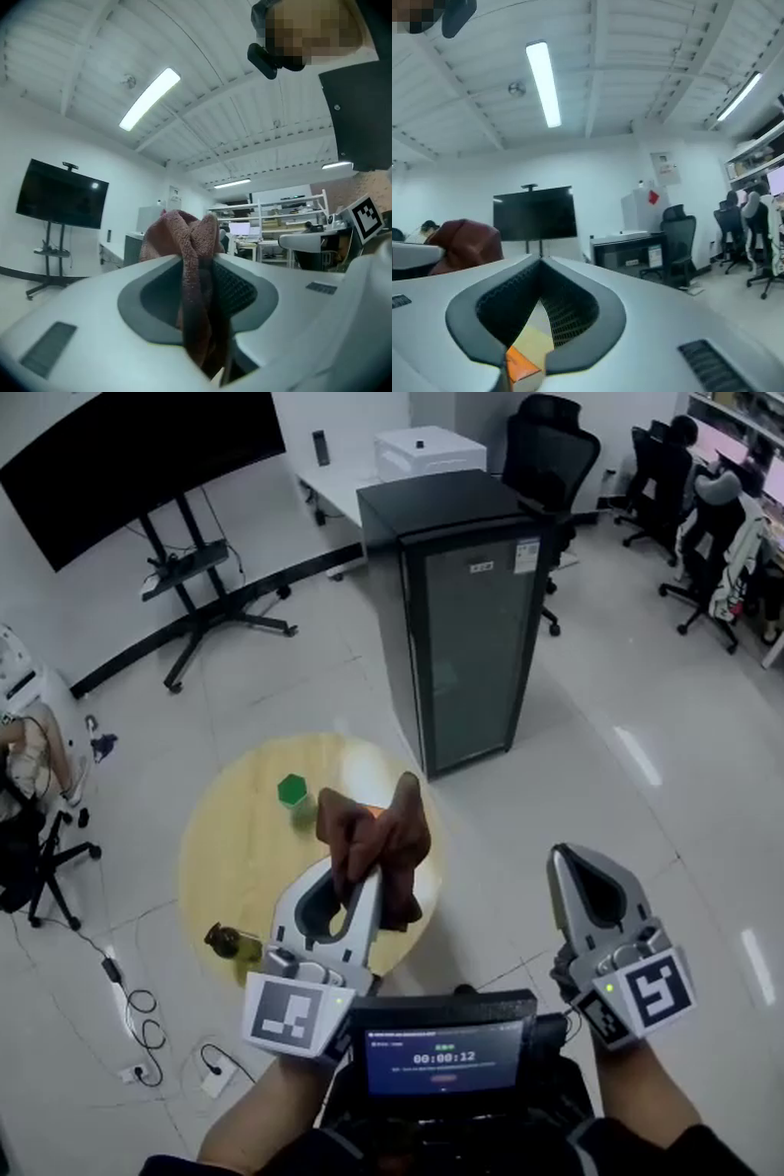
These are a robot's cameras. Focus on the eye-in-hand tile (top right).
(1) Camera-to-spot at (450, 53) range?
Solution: 0.9 m
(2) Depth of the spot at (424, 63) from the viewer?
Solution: 0.8 m
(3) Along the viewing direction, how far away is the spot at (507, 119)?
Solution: 2.7 m
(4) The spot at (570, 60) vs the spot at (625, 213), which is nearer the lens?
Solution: the spot at (570, 60)
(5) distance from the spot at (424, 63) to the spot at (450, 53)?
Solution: 0.5 m
